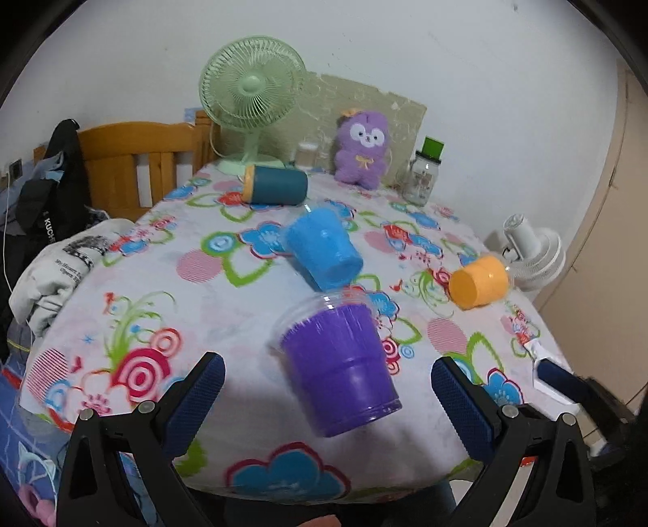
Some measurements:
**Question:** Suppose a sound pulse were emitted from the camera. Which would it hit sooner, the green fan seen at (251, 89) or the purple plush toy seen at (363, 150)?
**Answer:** the green fan

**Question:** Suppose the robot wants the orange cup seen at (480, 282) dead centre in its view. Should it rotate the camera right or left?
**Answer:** right

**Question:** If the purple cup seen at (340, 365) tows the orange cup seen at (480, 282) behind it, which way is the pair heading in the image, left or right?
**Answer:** left

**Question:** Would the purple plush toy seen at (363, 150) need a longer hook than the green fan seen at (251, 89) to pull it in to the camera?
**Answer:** yes

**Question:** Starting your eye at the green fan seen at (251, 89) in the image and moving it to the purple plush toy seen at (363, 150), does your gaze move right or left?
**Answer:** right

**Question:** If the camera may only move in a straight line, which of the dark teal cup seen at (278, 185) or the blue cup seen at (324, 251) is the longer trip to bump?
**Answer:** the dark teal cup

